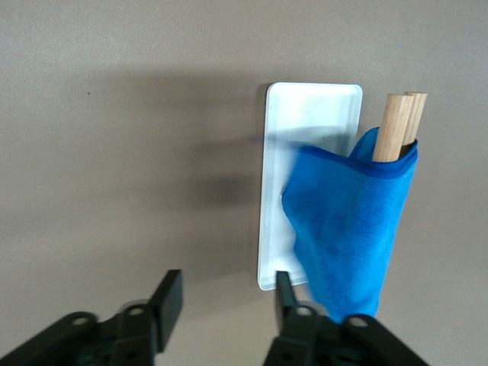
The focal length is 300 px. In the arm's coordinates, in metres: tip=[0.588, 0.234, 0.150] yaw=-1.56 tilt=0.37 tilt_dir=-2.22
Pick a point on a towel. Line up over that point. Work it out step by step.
Towel: pixel (351, 229)
Where the gripper would land: (191, 203)
Gap right in the picture ≈ 0.099 m
Gap up in the picture ≈ 0.013 m, ignoring height (the point only appears below the landing spot because of the viewpoint)
Picture right, in the arm's axes = (cos(yaw), sin(yaw)) = (cos(-1.56), sin(-1.56)) = (0.011, -1.000)
Picture up, in the arm's axes = (-sin(yaw), cos(yaw)) = (1.000, 0.011)
Move = gap right · picture right + gap up · picture up = 0.099 · (0.011, -1.000) + 0.013 · (1.000, 0.011) = (0.014, -0.099) m
Target = tip + move = (0.588, 0.234) + (0.014, -0.099) = (0.602, 0.135) m
Distance to move = √(0.014² + (-0.099)²) = 0.100 m
Lined up before moving (within 0.02 m)? 0.100 ≥ 0.02, so no
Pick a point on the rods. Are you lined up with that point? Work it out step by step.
Rods: pixel (396, 123)
Where the gripper would land: (191, 203)
Gap right in the picture ≈ 0.114 m
Gap up in the picture ≈ 0.089 m
Picture right, in the arm's axes = (cos(yaw), sin(yaw)) = (cos(-1.56), sin(-1.56)) = (0.011, -1.000)
Picture up, in the arm's axes = (-sin(yaw), cos(yaw)) = (1.000, 0.011)
Move = gap right · picture right + gap up · picture up = 0.114 · (0.011, -1.000) + 0.089 · (1.000, 0.011) = (0.090, -0.113) m
Target = tip + move = (0.588, 0.234) + (0.090, -0.113) = (0.678, 0.121) m
Distance to move = √(0.090² + (-0.113)²) = 0.144 m
Lined up (within 0.02 m)? 0.144 ≥ 0.02, so no
